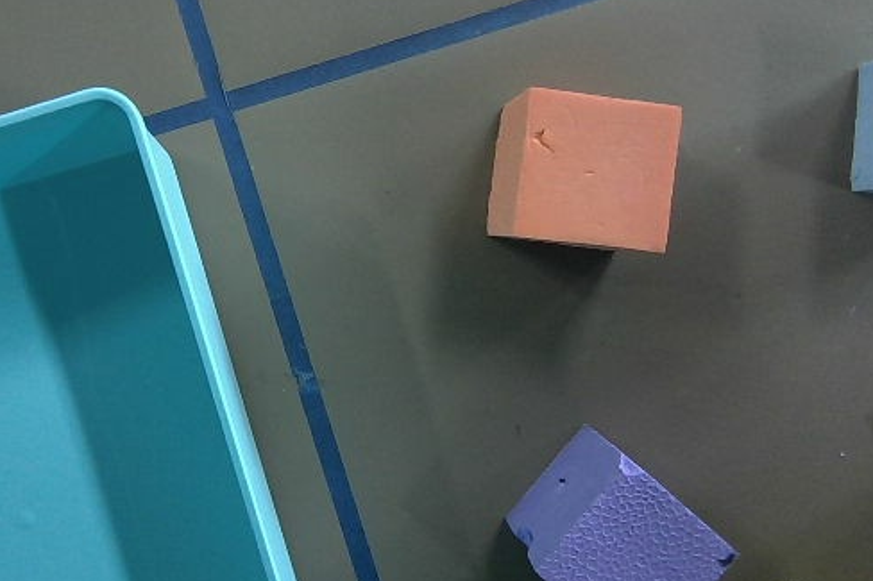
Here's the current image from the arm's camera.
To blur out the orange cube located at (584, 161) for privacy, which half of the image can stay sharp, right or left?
left

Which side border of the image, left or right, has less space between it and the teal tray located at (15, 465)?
left

